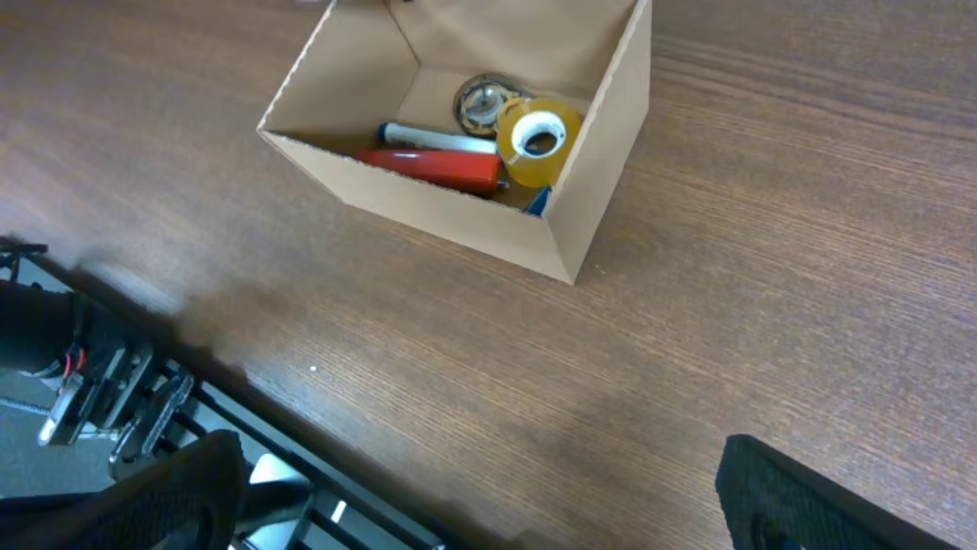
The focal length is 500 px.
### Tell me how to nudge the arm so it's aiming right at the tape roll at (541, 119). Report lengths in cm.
Approximately 3.5 cm right and 2.8 cm up.

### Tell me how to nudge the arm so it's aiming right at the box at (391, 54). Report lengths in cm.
Approximately 7.1 cm left and 6.7 cm up.

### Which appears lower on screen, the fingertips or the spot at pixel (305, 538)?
In the picture, the spot at pixel (305, 538) appears lower than the fingertips.

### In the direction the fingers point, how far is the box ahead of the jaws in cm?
32.8 cm more.

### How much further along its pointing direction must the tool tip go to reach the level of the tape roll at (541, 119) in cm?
26.0 cm or so.

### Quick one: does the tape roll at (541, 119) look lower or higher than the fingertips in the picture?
The tape roll at (541, 119) is higher in the picture.

